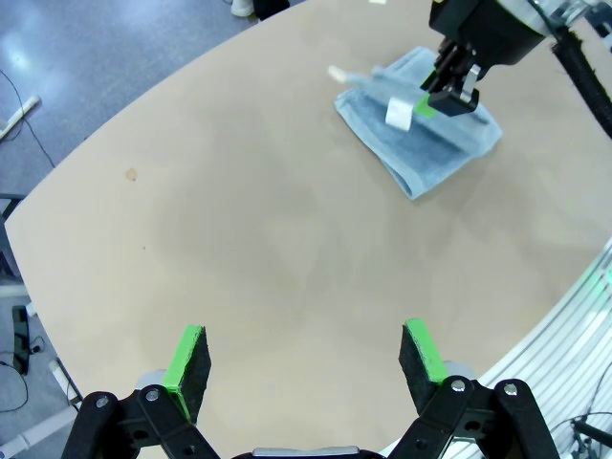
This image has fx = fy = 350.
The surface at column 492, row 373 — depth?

Around 44.9cm.

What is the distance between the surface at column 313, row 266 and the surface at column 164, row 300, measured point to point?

Around 19.5cm.

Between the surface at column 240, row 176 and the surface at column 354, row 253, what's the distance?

Around 17.2cm.

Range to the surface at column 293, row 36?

Around 45.0cm.

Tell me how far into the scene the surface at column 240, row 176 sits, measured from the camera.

Around 43.0cm.

